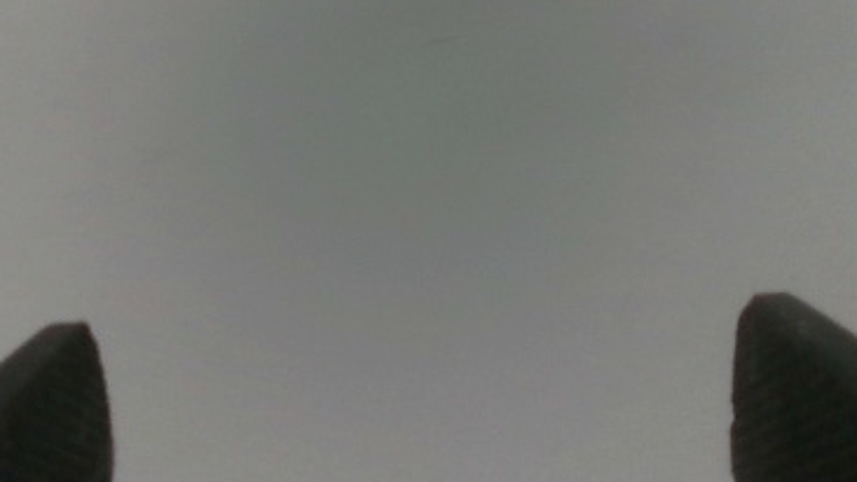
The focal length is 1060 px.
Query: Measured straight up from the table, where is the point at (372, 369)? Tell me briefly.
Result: Measured up from the table, the point at (372, 369) is at 0.0 inches.
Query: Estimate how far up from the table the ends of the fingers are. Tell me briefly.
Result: To bring its tips level with the table, the hand must descend 11.8 inches.
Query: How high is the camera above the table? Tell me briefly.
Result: The camera is 16.4 inches above the table.
